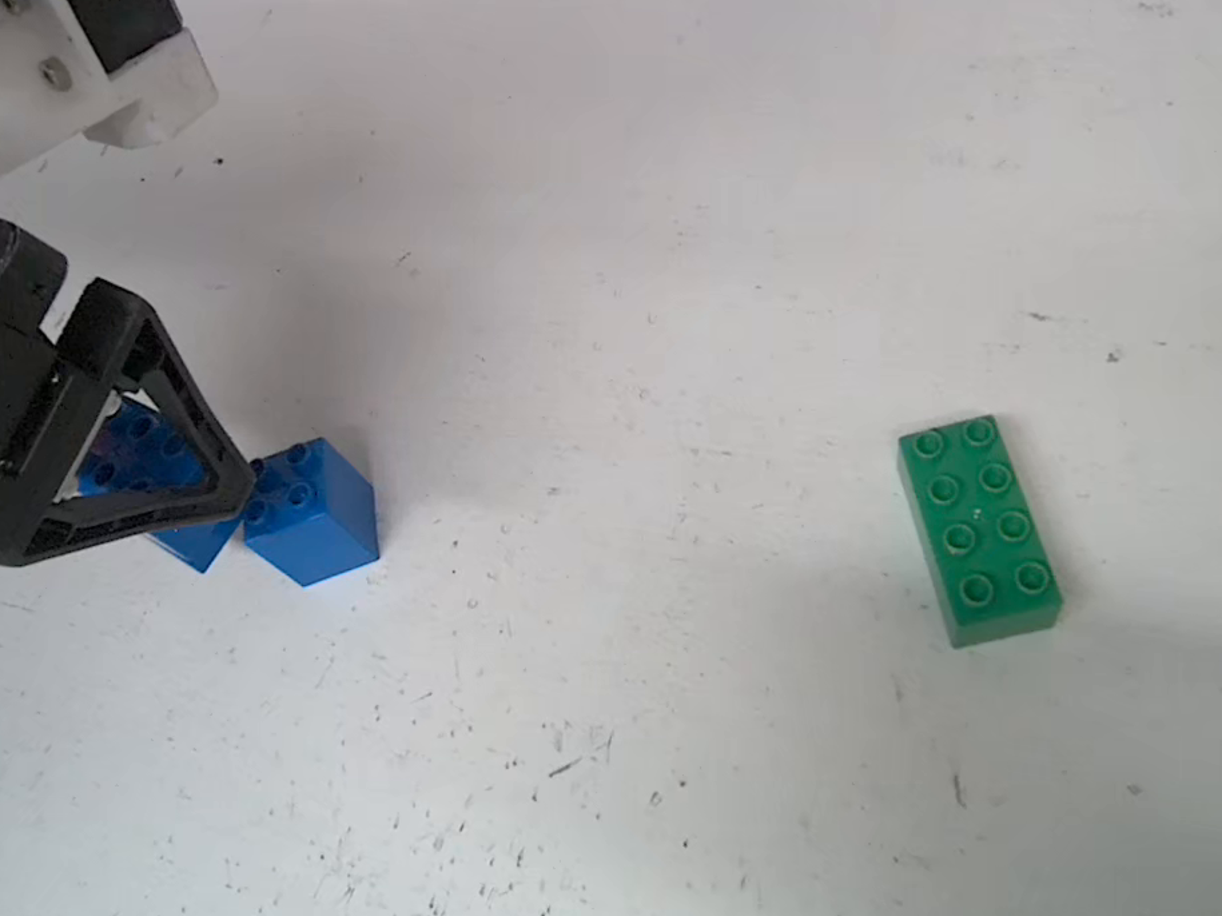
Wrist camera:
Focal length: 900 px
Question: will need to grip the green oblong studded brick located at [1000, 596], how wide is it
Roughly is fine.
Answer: 3 cm

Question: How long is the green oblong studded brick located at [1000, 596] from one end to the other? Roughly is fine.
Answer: 7 cm

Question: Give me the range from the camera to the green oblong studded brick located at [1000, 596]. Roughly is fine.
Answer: 27 cm

